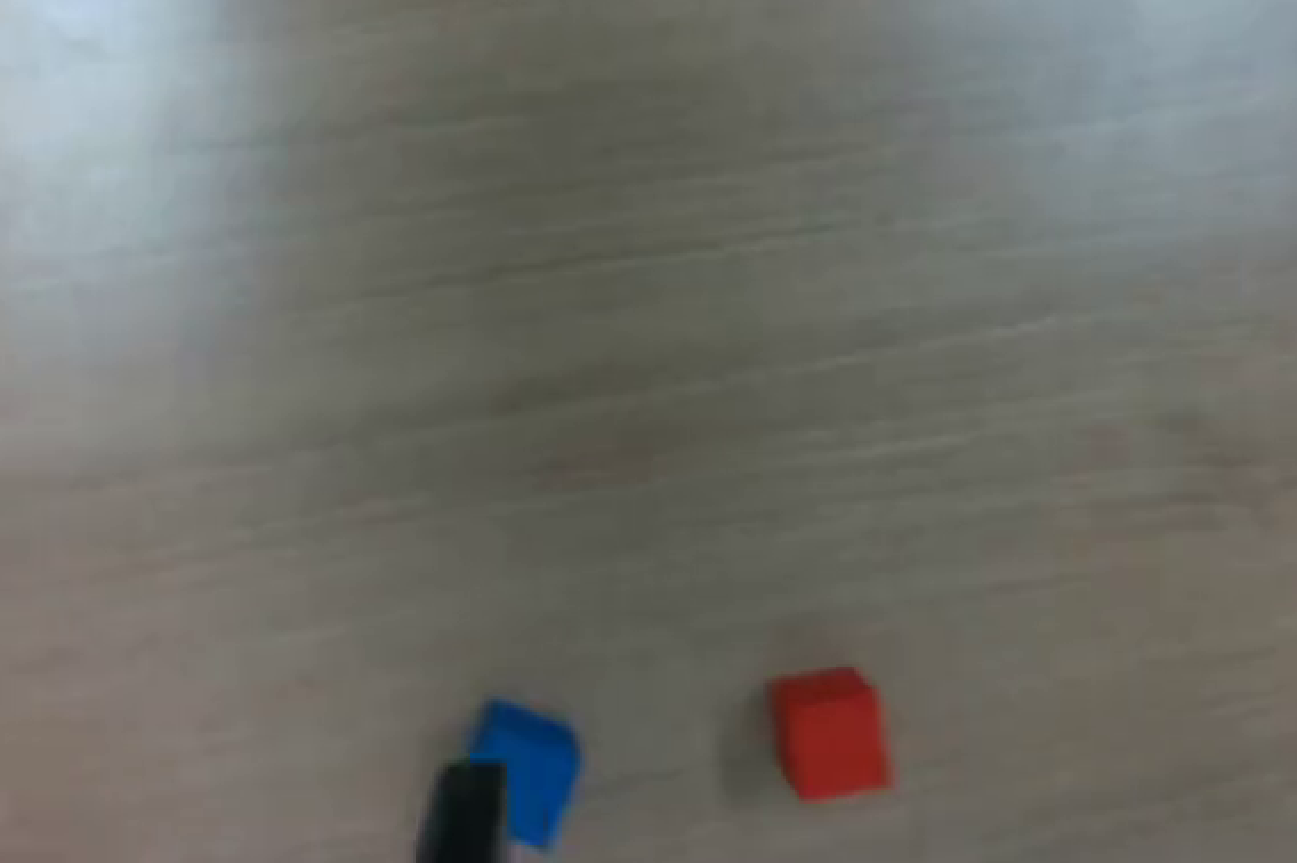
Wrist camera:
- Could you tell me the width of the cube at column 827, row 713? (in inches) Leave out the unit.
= 1.1
